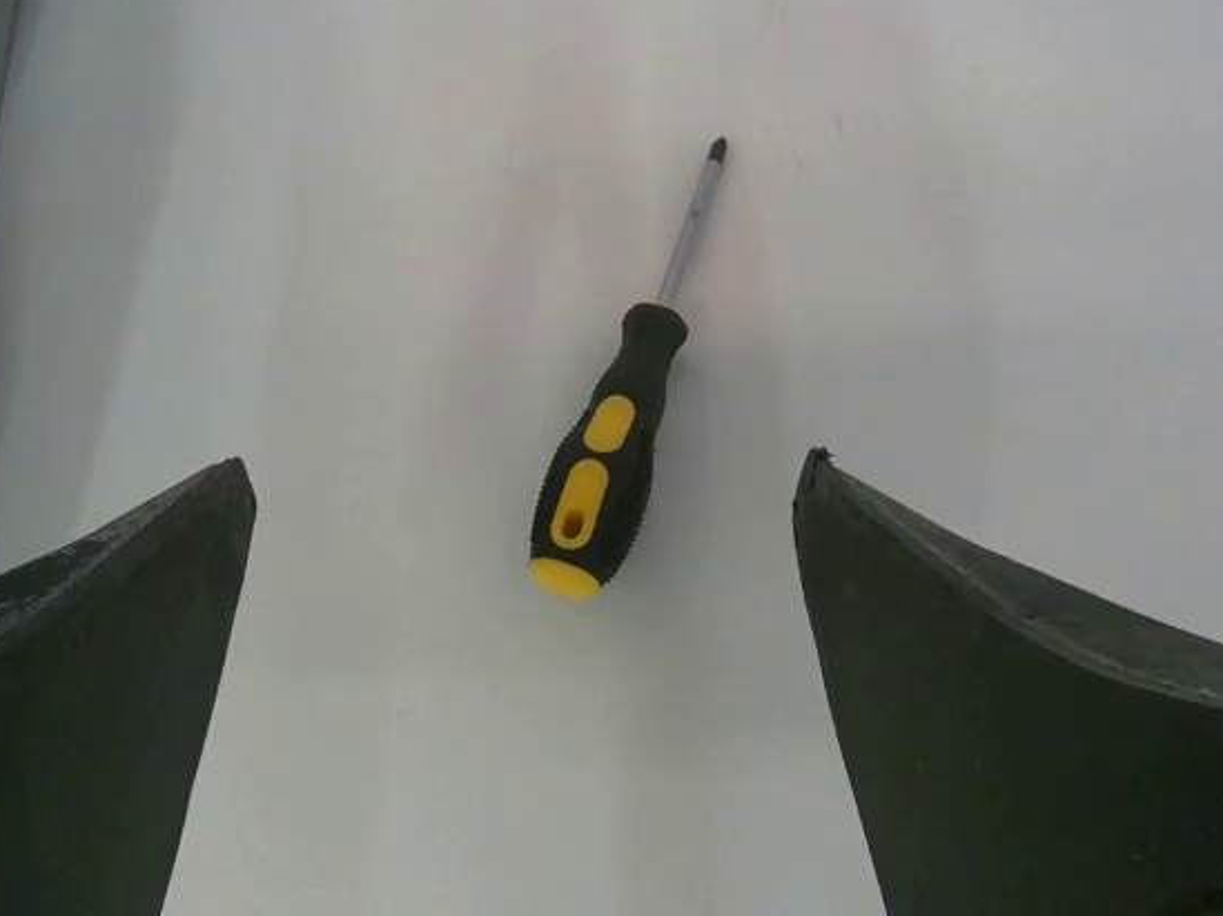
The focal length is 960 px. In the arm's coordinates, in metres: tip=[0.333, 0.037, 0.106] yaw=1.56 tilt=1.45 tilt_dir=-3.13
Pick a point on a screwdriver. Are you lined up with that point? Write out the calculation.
Screwdriver: at (589, 509)
Where the gripper would land if it went straight down: (584, 661)
Gap right in the image ≈ 0.005 m
Gap up in the image ≈ 0.028 m
Image right, in the arm's axes = (cos(yaw), sin(yaw)) = (cos(1.56), sin(1.56)) = (0.011, 1.000)
Image up, in the arm's axes = (-sin(yaw), cos(yaw)) = (-1.000, 0.011)
Move = gap right * image right + gap up * image up = 0.005 * (0.011, 1.000) + 0.028 * (-1.000, 0.011) = (-0.028, 0.005) m
Goal = tip + move = (0.333, 0.037) + (-0.028, 0.005) = (0.305, 0.042) m
Distance to move = sqrt((-0.028)^2 + 0.005^2) = 0.028 m
Lined up (within 0.02 m)? 0.028 >= 0.02, so no
